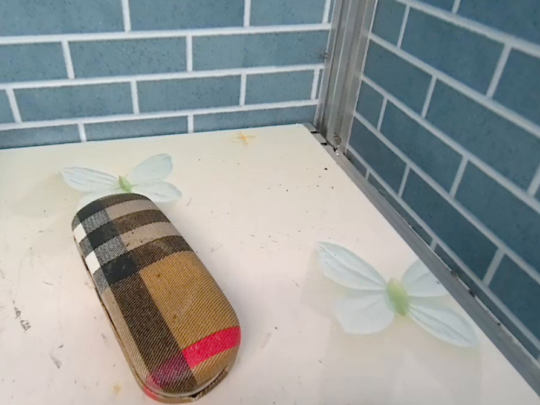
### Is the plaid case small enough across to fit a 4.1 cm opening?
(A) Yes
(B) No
B

